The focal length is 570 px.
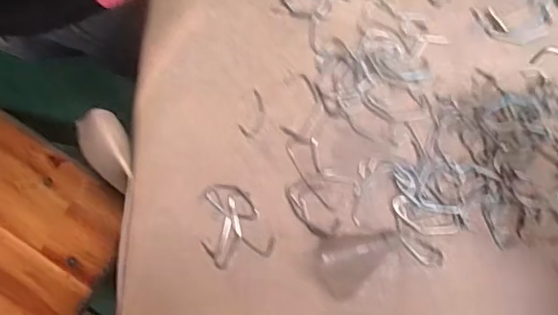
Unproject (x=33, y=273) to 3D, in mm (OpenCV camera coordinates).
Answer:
(-220, 103, 514)

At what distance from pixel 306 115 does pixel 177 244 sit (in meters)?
0.109

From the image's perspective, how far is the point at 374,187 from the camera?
338mm

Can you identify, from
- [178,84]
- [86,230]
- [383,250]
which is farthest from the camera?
[86,230]

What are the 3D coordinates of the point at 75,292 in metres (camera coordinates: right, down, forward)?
(-0.180, 0.119, 0.506)

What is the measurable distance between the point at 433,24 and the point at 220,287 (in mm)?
203

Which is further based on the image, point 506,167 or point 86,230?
point 86,230

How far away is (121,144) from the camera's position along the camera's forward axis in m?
0.364

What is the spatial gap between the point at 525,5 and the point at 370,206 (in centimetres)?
15.4

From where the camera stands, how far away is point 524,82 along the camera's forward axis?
0.339 m

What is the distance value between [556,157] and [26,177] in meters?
0.440

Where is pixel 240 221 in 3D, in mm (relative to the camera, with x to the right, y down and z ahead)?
(-23, 38, 342)

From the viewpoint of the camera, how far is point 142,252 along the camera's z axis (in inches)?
13.53

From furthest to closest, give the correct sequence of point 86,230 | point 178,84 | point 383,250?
point 86,230 > point 178,84 > point 383,250

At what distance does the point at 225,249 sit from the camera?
34.0 cm

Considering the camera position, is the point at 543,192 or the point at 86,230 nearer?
the point at 543,192

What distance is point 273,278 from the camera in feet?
1.104

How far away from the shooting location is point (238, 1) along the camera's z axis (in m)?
0.359

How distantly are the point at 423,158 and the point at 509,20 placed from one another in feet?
0.325

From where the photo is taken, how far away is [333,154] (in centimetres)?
34.4

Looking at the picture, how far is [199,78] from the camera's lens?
1.160 ft

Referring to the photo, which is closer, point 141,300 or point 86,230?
point 141,300

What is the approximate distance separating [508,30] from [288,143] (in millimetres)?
149
